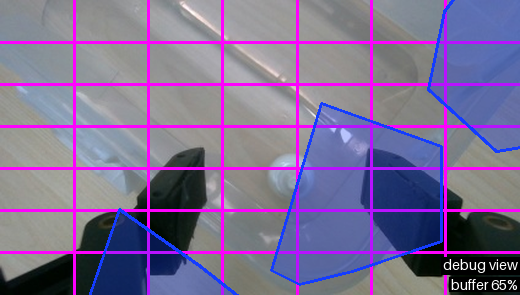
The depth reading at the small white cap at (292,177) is 0.225 m.
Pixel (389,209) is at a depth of 0.087 m.
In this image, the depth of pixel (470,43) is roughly 0.223 m.
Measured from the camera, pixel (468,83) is 0.222 m away.
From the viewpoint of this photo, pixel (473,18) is 0.224 m away.
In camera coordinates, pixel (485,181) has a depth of 0.220 m.
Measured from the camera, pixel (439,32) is 0.224 m away.
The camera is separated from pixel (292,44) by 0.230 m.
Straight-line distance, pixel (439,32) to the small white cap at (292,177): 0.175 m.
